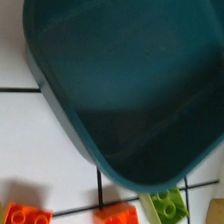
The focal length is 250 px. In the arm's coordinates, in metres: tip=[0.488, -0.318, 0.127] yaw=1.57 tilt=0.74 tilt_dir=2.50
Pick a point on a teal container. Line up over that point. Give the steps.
Teal container: pixel (153, 73)
Going straight down, the gripper lands at: (34, 177)
Gap right in the image ≈ 0.113 m
Gap up in the image ≈ 0.096 m
Image right, in the arm's axes = (cos(yaw), sin(yaw)) = (cos(1.57), sin(1.57)) = (0.001, 1.000)
Image up, in the arm's axes = (-sin(yaw), cos(yaw)) = (-1.000, 0.001)
Move = gap right × image right + gap up × image up = 0.113 × (0.001, 1.000) + 0.096 × (-1.000, 0.001) = (-0.096, 0.113) m
Target = tip + move = (0.488, -0.318) + (-0.096, 0.113) = (0.392, -0.205) m
Distance to move = √((-0.096)² + 0.113²) = 0.148 m
Lined up to begin with (within 0.02 m)? 0.148 ≥ 0.02, so no
